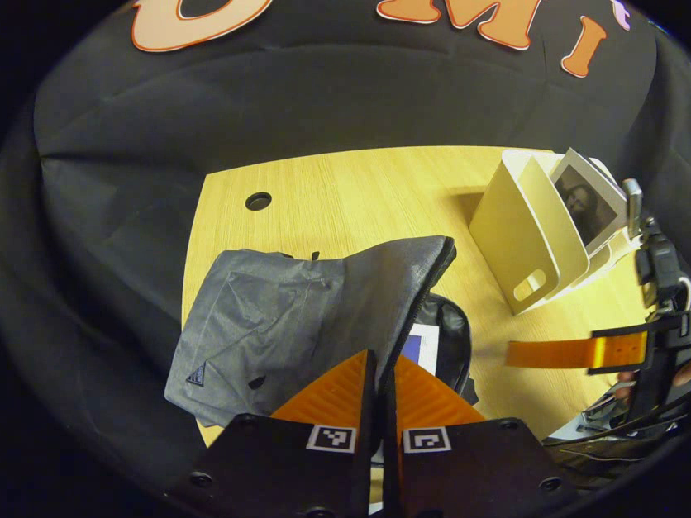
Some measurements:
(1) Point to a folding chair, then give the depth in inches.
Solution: No folding chair visible.
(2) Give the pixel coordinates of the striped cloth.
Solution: No striped cloth visible.
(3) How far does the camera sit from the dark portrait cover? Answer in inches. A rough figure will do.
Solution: Approximately 11 in.
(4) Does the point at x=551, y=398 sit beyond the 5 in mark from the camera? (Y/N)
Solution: Y.
